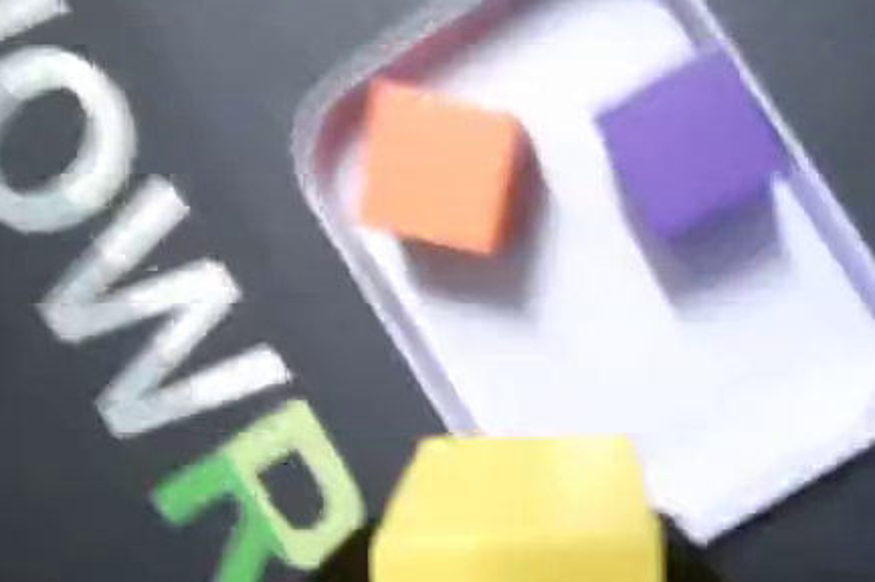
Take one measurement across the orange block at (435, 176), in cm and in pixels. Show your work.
Real size ≈ 2.4 cm
Edge pixels: (420, 242), (453, 99)
Size in the image = √((453 - 420)² + (242 - 99)²) = 147 px
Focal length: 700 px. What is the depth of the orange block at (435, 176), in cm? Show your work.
Distance from the camera = focal length · real size / size in the image = 700 · 2.4 / 147 = 11.4 cm
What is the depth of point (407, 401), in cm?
14.1
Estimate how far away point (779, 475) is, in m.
0.131
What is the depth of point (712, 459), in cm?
13.5
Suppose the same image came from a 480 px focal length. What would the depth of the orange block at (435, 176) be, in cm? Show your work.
Distance from the camera = focal length · real size / size in the image = 480 · 2.4 / 147 = 7.8 cm
